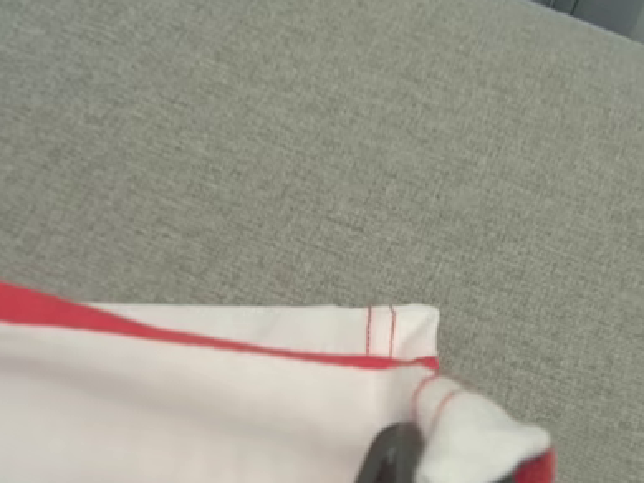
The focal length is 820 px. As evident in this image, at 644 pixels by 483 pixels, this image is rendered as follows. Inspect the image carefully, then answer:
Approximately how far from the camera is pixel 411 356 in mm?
206

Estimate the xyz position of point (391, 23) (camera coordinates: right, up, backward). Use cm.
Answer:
(2.3, 6.9, -27.9)

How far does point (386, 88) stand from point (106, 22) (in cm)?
8.6

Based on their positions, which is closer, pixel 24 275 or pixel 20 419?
pixel 20 419

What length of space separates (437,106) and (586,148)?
0.157 ft

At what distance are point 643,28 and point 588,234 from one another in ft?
1.343

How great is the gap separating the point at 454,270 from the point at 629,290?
5.1 cm

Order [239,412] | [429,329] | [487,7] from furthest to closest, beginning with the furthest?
1. [487,7]
2. [429,329]
3. [239,412]

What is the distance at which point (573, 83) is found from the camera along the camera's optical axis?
0.892ft

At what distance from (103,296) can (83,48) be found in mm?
84

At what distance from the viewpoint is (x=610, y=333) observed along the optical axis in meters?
0.219

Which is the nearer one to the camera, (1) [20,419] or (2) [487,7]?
(1) [20,419]

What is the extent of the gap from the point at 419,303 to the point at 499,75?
9.2cm

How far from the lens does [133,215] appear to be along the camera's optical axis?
0.228 m

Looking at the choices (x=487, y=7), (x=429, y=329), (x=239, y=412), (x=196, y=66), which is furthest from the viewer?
(x=487, y=7)

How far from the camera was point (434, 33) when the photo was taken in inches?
10.95

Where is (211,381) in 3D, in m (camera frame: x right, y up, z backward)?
(-0.024, -0.031, -0.182)

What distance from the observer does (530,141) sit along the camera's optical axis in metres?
0.255

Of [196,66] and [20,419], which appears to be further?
[196,66]

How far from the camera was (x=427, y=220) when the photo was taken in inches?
9.22

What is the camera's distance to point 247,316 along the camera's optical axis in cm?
21.1

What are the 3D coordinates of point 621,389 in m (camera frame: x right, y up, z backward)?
(0.080, -0.039, -0.210)

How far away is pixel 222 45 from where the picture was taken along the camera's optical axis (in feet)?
0.868
